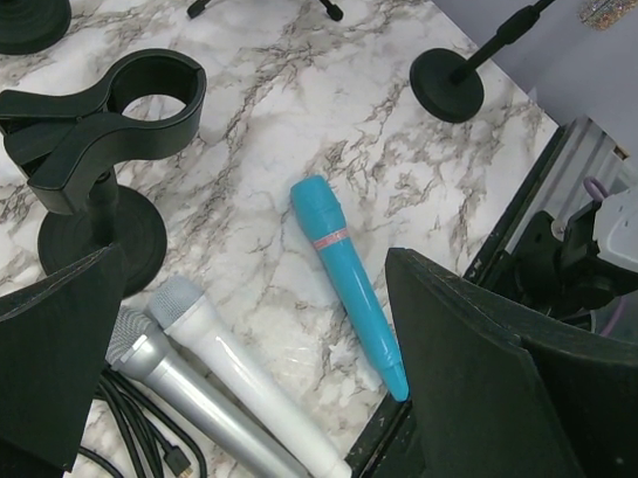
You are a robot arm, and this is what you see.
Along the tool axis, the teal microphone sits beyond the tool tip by two hundred millimetres.
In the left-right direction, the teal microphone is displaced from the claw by forty-eight millimetres to the right.
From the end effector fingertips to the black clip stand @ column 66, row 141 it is one hundred twelve millimetres.
